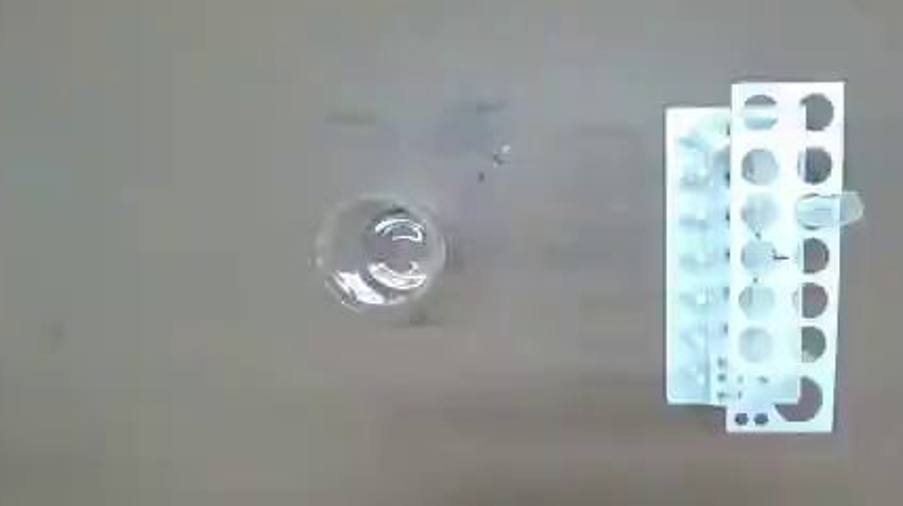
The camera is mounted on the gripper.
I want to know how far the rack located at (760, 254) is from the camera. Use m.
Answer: 0.515 metres
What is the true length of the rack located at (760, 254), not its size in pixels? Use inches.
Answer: 8.7 inches
